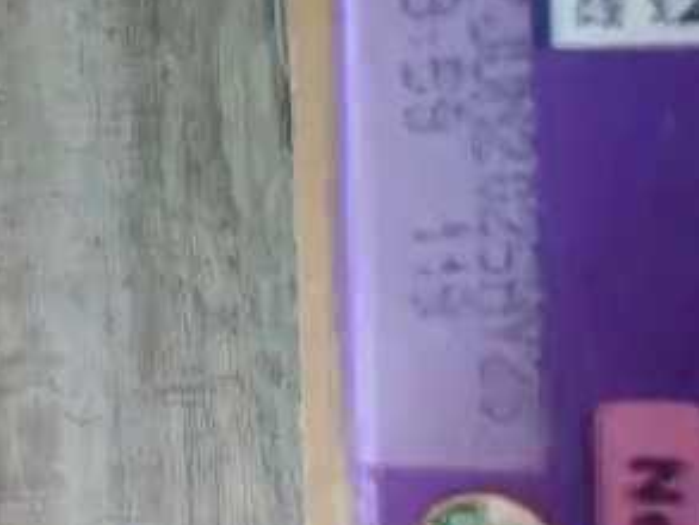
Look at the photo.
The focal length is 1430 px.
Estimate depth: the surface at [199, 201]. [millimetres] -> 367 mm
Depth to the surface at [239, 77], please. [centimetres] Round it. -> 37 cm
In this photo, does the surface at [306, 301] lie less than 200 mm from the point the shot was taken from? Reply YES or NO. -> NO
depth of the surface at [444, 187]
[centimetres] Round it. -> 10 cm
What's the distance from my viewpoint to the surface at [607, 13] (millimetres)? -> 94 mm
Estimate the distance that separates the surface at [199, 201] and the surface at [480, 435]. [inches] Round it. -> 11 in
